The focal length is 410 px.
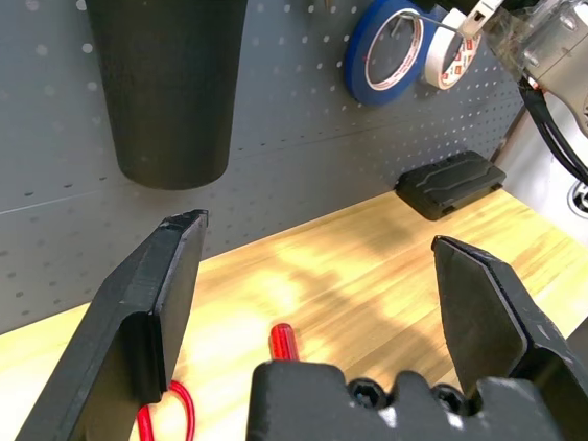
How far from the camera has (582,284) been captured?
20.58 inches

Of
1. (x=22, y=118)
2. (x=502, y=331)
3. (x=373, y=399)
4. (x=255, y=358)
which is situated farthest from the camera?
(x=255, y=358)

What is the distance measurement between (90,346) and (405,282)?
1.498 feet

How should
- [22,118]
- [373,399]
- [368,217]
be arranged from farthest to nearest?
[368,217], [22,118], [373,399]

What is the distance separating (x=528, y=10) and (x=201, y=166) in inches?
8.23

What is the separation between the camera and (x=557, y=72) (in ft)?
0.787

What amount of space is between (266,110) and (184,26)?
0.647 ft

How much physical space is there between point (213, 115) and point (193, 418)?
0.261 metres

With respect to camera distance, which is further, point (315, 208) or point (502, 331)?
point (315, 208)

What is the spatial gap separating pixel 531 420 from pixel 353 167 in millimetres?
449

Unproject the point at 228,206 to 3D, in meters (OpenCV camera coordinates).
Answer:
(-0.064, -0.014, 0.402)

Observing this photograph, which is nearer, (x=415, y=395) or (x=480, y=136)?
(x=415, y=395)

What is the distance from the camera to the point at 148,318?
0.258 feet

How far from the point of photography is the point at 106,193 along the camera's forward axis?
1.017 ft

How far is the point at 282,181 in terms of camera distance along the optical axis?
0.430 m

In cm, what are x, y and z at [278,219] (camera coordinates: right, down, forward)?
(-1.8, 0.0, 46.6)

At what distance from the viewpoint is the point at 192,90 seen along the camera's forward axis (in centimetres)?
18.5

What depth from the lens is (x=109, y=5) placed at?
159 mm

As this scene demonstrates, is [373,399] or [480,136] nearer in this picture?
[373,399]

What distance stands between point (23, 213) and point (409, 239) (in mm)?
434

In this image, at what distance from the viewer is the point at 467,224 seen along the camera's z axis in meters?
0.593

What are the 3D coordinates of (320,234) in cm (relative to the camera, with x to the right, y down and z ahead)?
(3.3, 1.8, 53.9)

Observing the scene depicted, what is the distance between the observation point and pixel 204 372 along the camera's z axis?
0.381m
